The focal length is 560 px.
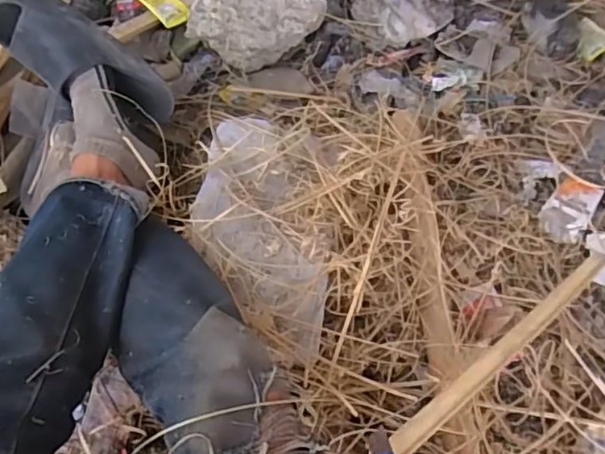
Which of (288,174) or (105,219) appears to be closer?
(105,219)

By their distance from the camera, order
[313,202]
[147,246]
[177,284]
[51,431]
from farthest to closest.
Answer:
[313,202] > [147,246] > [177,284] > [51,431]

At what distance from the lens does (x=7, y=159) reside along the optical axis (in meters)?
0.80

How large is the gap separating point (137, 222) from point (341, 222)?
0.895 ft

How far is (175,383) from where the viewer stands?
0.52 m

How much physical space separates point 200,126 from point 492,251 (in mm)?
490

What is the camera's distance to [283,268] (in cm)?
72.6

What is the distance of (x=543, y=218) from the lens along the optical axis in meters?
0.89

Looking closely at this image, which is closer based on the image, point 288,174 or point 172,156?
point 288,174

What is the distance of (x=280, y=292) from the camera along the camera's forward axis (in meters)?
0.72

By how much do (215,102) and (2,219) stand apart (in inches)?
15.79

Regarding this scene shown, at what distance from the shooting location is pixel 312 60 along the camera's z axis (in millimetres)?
1022

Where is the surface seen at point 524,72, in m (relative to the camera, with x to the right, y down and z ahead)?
(0.410, -0.286, 1.081)

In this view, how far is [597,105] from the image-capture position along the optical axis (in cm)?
105.6

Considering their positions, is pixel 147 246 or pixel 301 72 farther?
pixel 301 72

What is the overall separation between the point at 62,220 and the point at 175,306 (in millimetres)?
177

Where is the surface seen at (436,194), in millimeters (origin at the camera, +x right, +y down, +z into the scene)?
(201, -49, 877)

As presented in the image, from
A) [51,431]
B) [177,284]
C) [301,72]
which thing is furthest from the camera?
[301,72]

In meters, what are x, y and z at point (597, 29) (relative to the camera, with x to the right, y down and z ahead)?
(0.566, -0.382, 1.132)

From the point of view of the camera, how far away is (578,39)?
1.12 meters

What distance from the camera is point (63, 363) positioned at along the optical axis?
1.738 feet

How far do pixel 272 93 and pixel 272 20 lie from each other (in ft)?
0.42

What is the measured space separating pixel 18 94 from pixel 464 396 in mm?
730
